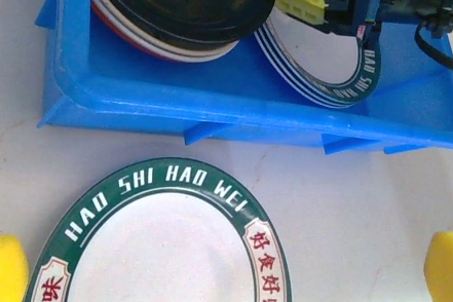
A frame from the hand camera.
**Question:** Where does the green-rimmed plate at (331, 64) sit, left or right, with respect to the gripper?
**Answer:** Right.

**Question:** Tell me whether the jaws would still fall short of the green-rimmed plate at (331, 64) once pushed 50 cm along their axis. Yes or no?
**Answer:** No.

**Question:** In this wrist-cam shot, is the plastic bin at (198, 110) right of the fingers? Yes or no?
**Answer:** No.

**Question:** Depth reading at the plastic bin at (198, 110)? Roughly is fine.
**Answer:** Around 19 cm.

